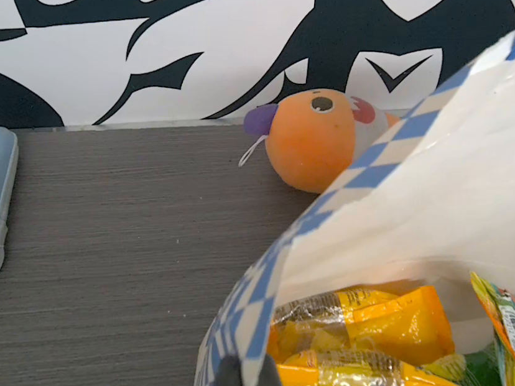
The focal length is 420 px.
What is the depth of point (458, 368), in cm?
23.4
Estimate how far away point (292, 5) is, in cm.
47.5
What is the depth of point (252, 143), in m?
0.515
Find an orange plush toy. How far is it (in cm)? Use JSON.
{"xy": [316, 130], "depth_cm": 39.2}
